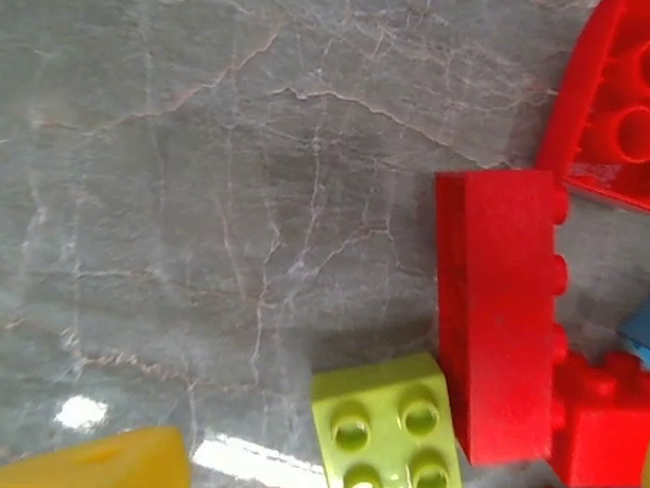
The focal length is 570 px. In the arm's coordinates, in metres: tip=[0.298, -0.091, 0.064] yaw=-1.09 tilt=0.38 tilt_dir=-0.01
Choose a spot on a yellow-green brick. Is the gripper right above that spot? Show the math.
Yellow-green brick: at (383, 428)
Spot straight below the gripper: (383, 371)
Error right in the image ≈ -0.001 m
Error up in the image ≈ -0.012 m
Image right, in the arm's axes = (cos(yaw), sin(yaw)) = (cos(-1.09), sin(-1.09)) = (0.462, -0.887)
Image up, in the arm's axes = (-sin(yaw), cos(yaw)) = (0.887, 0.462)
Move = error right × image right + error up × image up = -0.001 × (0.462, -0.887) + (-0.012) × (0.887, 0.462) = (-0.011, -0.005) m
Goal = tip + move = (0.298, -0.091) + (-0.011, -0.005) = (0.287, -0.096) m
Length of the move = √((-0.011)² + (-0.005)²) = 0.012 m
Lined up (within 0.02 m)? 0.012 < 0.02, so yes
